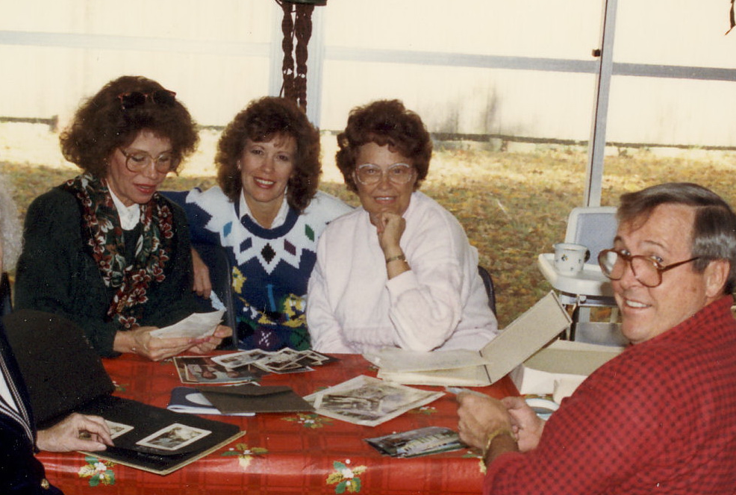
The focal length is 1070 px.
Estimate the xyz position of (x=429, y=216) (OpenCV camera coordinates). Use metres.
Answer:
(0.18, -0.09, 3.21)

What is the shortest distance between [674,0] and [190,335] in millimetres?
4288

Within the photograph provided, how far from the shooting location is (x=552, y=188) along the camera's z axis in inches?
290

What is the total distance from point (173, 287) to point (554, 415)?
182cm

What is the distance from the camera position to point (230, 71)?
212 inches

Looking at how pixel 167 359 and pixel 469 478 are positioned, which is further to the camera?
pixel 167 359

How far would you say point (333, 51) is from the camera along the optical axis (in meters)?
5.19

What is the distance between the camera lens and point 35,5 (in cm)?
559

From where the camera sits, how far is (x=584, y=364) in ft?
8.76

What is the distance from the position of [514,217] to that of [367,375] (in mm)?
4872

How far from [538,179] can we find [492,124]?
100 centimetres

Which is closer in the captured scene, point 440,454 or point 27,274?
point 440,454

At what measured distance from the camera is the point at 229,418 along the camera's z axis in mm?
2298

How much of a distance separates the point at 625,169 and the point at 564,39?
38.3 inches

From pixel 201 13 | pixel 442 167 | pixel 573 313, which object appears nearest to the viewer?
pixel 573 313

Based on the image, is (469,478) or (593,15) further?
(593,15)

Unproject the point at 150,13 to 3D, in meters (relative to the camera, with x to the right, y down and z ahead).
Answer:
(-1.09, -1.18, 5.46)

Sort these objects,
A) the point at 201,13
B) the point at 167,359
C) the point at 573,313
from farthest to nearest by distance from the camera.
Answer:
1. the point at 201,13
2. the point at 573,313
3. the point at 167,359

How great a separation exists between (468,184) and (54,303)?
4589 millimetres

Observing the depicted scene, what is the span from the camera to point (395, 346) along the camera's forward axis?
3063mm

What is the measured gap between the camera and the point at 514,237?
7.38m

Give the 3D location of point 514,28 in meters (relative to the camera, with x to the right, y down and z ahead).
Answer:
(0.82, -1.23, 6.07)

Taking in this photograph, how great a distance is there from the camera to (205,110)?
5405 millimetres
